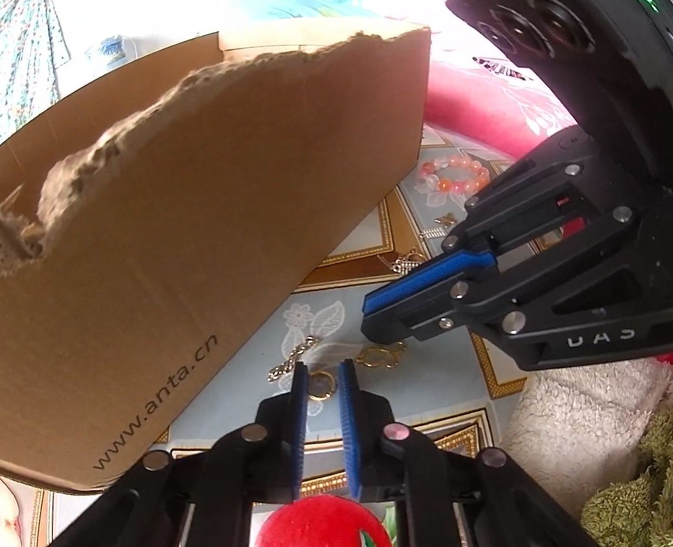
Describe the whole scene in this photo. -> A large brown box with a ragged torn edge stands on a patterned surface, with small pieces of jewellery and a beaded bracelet lying beside it. Black gripper parts with blue pads reach in from the right and the bottom. A round red object and some white and green fluffy fabric are near the bottom and right edges.
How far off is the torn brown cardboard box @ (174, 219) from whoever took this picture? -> 3.0 in
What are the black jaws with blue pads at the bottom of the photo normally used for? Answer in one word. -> Gripping
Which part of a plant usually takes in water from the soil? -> The roots
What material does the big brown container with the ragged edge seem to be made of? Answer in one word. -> Cardboard
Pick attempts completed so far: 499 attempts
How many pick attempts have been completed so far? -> So far, 499 attempts have been completed.
